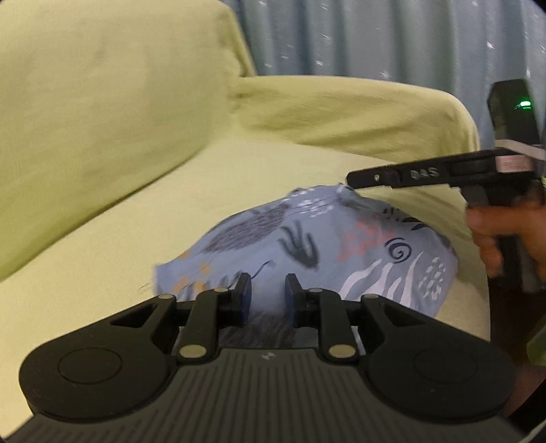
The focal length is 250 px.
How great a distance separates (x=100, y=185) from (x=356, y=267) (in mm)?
380

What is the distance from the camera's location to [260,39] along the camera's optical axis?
0.56 metres

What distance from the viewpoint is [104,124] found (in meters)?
0.31

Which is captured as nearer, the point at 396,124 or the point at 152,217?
the point at 152,217

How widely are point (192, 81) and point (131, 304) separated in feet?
1.48

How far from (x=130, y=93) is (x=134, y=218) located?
211 millimetres

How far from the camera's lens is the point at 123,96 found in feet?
1.06

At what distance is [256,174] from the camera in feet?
1.45

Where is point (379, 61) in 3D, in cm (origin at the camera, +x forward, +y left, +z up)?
(53.7, -29.6, 44.0)

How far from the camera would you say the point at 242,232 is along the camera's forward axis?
0.24 meters

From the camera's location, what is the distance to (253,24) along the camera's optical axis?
544 mm

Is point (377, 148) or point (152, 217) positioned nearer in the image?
point (152, 217)

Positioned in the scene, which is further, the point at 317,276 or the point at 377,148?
the point at 377,148

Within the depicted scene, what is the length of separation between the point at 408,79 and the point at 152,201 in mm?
666

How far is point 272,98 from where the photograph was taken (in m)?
0.56

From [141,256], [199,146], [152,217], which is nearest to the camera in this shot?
[141,256]

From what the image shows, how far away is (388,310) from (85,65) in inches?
17.51

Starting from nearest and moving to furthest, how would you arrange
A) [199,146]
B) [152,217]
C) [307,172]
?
[152,217] → [307,172] → [199,146]

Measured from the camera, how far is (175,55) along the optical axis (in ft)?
1.29

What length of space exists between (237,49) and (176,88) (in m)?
0.25

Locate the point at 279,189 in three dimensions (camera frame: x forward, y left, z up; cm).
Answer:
(39.3, -1.5, 5.2)

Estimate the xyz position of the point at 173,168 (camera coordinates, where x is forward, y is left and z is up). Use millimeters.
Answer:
(481, 197, 111)

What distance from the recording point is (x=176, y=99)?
43.2cm
